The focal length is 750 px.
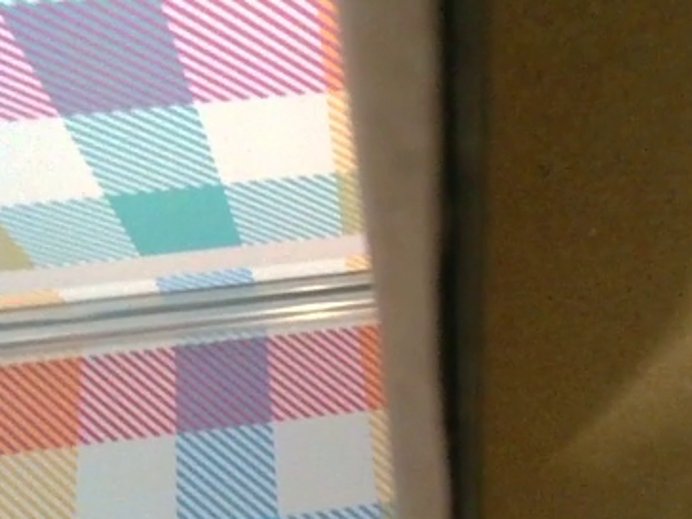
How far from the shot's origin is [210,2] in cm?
45.4

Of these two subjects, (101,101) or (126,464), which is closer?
(101,101)

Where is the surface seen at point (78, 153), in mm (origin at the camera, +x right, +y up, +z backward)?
(-185, 73, -553)

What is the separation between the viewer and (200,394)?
703 millimetres

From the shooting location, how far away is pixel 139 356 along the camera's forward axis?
2.381 feet

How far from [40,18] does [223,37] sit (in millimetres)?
100

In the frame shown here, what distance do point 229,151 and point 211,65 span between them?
8.2 centimetres

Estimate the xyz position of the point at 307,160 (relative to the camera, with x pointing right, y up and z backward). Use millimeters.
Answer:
(-28, 73, -580)

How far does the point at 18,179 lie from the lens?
1.876 feet

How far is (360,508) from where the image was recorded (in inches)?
25.12

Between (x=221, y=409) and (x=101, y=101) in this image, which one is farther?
(x=221, y=409)

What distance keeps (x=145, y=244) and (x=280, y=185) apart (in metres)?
0.14

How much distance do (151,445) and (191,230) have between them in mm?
200

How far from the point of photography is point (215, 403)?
27.44 inches

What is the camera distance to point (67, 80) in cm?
49.6

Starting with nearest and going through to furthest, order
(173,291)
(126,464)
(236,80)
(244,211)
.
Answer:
(236,80)
(244,211)
(126,464)
(173,291)

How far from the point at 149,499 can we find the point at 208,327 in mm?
165

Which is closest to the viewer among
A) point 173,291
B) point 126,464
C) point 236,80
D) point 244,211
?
point 236,80

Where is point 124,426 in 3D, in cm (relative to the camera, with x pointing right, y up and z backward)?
(-20.0, -15.3, -69.1)

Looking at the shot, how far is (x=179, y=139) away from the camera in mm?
549

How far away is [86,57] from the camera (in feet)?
1.58

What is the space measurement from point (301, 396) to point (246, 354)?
0.226ft

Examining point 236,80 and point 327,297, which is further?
point 327,297
